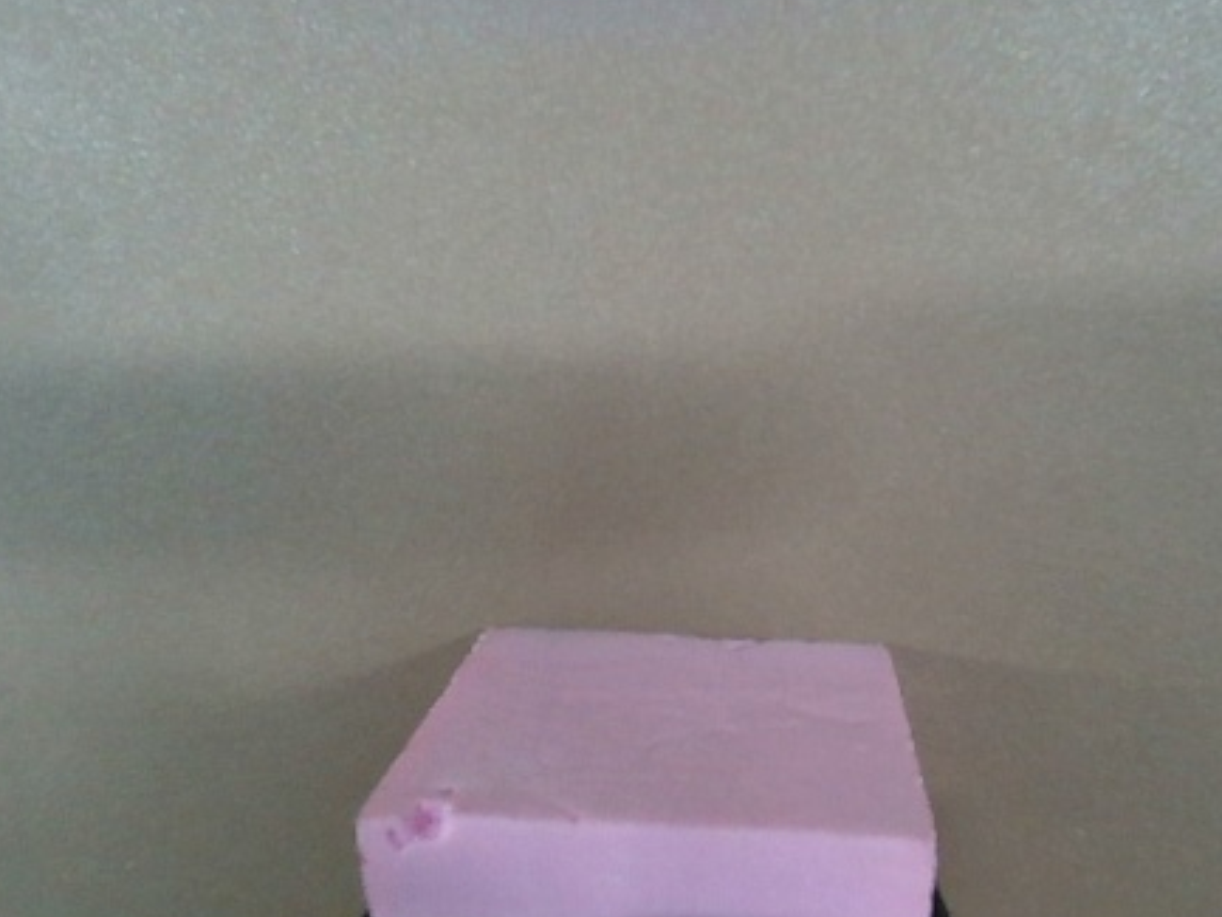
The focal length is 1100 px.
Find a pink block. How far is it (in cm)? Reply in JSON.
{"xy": [653, 856], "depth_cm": 11.5}
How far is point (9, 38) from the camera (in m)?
0.150
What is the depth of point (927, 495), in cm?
16.4
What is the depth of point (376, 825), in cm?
11.5
